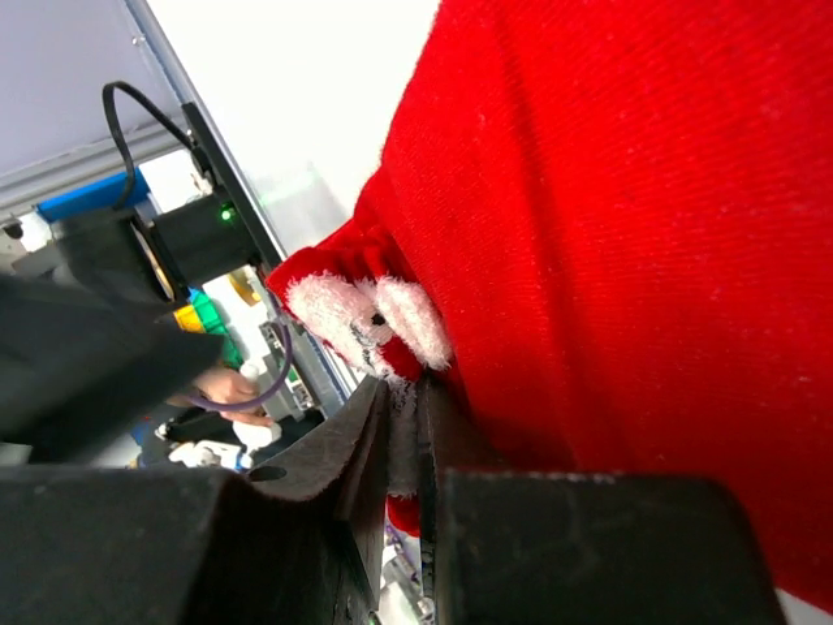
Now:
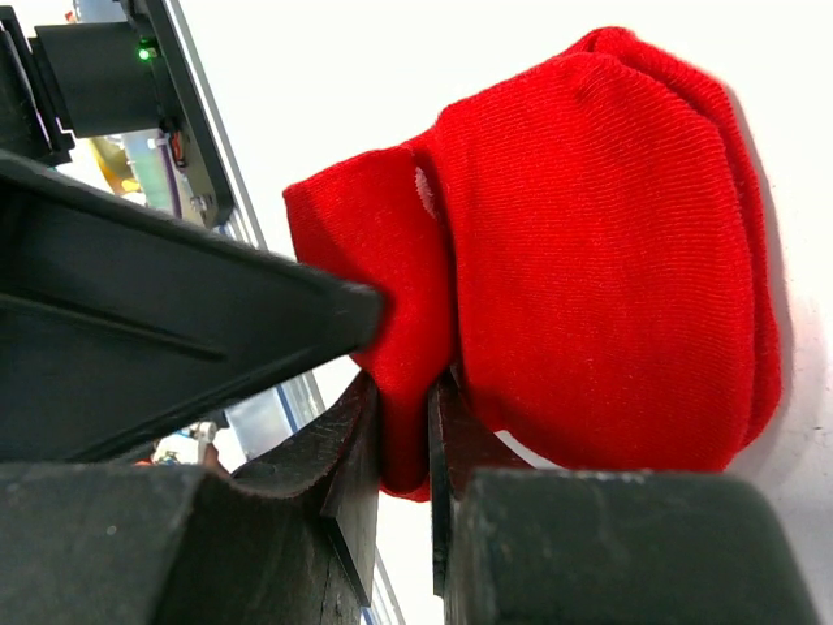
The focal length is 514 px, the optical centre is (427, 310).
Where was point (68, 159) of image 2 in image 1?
[185, 302]
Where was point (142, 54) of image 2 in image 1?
[224, 215]
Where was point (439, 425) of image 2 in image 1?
on the gripper
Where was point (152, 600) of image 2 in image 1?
on the gripper
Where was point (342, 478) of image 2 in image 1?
on the gripper
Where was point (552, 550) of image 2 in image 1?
on the gripper
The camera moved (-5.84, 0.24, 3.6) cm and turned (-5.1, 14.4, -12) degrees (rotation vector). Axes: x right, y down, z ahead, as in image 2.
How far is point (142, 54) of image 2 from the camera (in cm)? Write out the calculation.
Match in image 1: (224, 215)
Lens distortion: small
With the camera's turn undone = (224, 215) rotated by (5.1, -14.4, 12) degrees = (83, 87)
Disparity in x = 83 - 142 = -59 px
Pixels from centre = 83 - 427 = -344 px
Depth = (focal length · move right - pixels from centre · move ahead) / disparity = (514 · (-5.84) - (-344) · 3.6) / (-59) = (-3001.76 - (-1238.4)) / (-59) = -1763.36 / (-59) = 29.9 cm
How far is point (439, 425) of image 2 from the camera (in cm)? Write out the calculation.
Match in image 1: it moves with the camera, so can't triangulate
Estimated depth ≈ 9.5 cm
